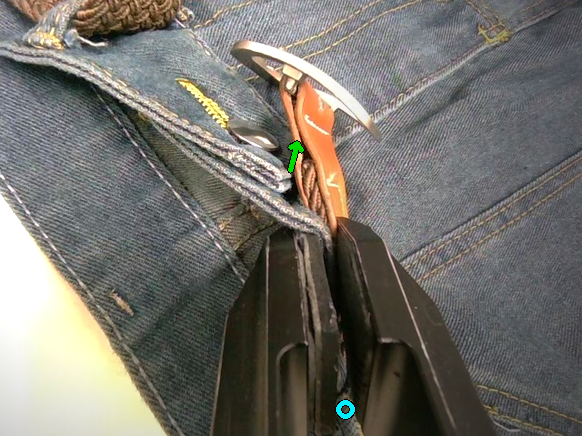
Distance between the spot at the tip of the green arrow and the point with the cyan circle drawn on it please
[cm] 6.3cm
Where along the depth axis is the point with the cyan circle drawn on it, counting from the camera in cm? 7.9cm
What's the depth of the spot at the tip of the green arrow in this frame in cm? 9.1cm
